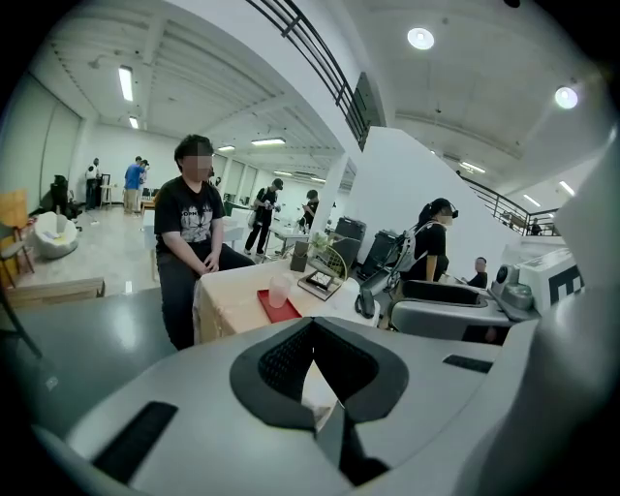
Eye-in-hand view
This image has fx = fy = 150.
[request] How far does the cup at (280, 290) lie from the point of view of this shot? Answer in a sentence.
[reply] Looking through the camera, the cup at (280, 290) is about 1.5 feet away.
[request] Which has the larger distance to the camera, the spot at (204, 254) or the spot at (279, 316)? Answer in a sentence.
[reply] Of the pair the spot at (204, 254) and the spot at (279, 316), the one farther out is the spot at (204, 254).
[request] Taking 7.7 feet as the threshold, is the spot at (274, 243) beyond it from the camera?
[reply] Yes
[request] Which of the spot at (288, 184) or the spot at (387, 154) is the shorter distance from the camera? Answer in a sentence.
[reply] Measured from the camera, the closer of the spot at (288, 184) and the spot at (387, 154) is the spot at (387, 154).
[request] How far away does the spot at (258, 164) sit from the point where this was shot? Answer in a sentence.
[reply] The camera sees the spot at (258, 164) at a depth of 17.2 feet.
[request] What's the spatial distance between the cup at (280, 290) and the spot at (258, 164)? Answer in a sentence.
[reply] distance from the cup at (280, 290) to the spot at (258, 164) is roughly 20.5 feet
[request] Find the distance between the spot at (272, 231) and the camera. Answer in a sentence.
[reply] The depth of the spot at (272, 231) is 7.8 feet.
[request] How far does the spot at (279, 316) sit from the spot at (387, 154)? Answer in a sentence.
[reply] The spot at (279, 316) lies at a distance from the spot at (387, 154) of about 13.1 feet.
